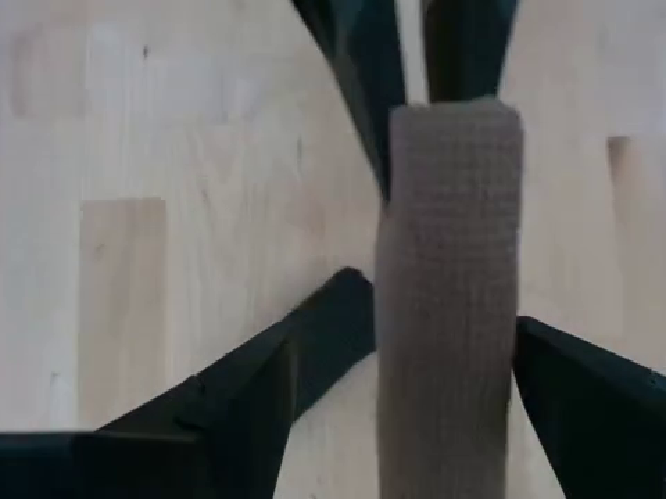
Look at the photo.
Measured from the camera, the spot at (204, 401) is 6.7 centimetres away.
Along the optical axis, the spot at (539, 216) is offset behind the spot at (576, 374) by 19.9 centimetres.
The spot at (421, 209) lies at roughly 8.5 centimetres from the camera.
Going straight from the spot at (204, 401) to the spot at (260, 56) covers 26.1 centimetres.
